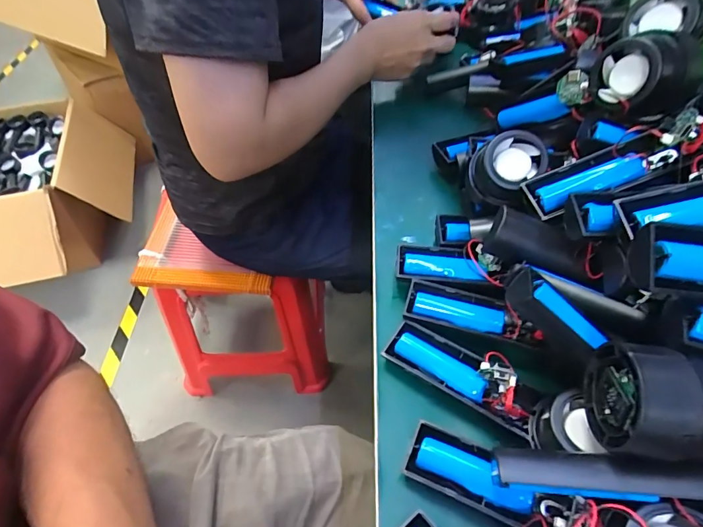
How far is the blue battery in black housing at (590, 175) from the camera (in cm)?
30.3
